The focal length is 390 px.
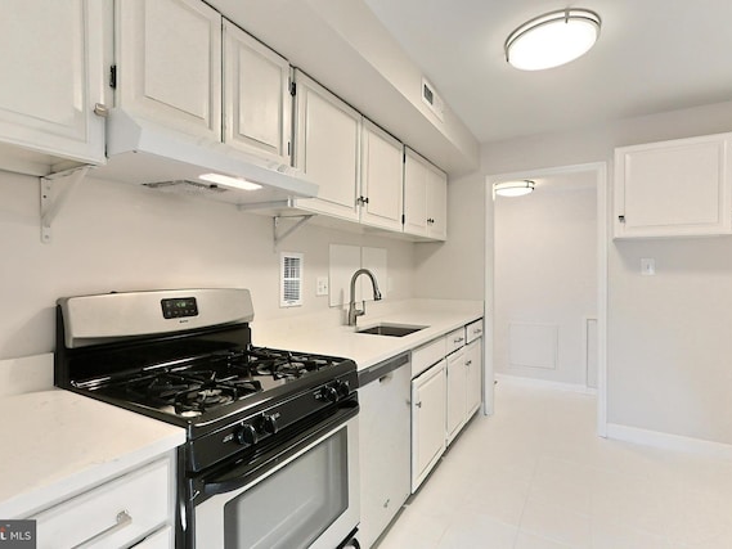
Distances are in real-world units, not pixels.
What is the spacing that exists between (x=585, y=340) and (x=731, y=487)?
6.22ft

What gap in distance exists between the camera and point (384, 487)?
173cm

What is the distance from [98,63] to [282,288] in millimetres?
1230

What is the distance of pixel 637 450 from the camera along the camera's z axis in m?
2.78

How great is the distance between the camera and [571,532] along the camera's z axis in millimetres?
1862

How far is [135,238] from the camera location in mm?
1407

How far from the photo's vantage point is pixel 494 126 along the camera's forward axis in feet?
9.94

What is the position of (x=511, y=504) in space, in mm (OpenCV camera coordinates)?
(766, 1215, 2073)

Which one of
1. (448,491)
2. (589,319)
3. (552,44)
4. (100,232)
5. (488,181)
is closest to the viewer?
(100,232)

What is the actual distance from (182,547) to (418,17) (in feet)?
6.79

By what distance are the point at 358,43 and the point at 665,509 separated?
273cm

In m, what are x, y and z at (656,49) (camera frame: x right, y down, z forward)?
(1.48, -1.14, 2.01)

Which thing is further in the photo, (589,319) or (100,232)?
(589,319)

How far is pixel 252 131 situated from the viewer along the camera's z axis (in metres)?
1.46

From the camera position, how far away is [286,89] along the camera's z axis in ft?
5.27

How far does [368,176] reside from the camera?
7.27 feet

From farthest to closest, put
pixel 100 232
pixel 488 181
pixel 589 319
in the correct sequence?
pixel 589 319, pixel 488 181, pixel 100 232

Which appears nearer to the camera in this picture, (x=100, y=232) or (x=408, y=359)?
(x=100, y=232)

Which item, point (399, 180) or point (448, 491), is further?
point (399, 180)

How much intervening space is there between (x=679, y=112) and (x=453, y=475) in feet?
9.54

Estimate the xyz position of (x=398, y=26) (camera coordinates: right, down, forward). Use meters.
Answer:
(0.15, -1.14, 1.80)

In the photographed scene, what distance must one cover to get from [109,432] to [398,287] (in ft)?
8.73

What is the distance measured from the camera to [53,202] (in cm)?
116
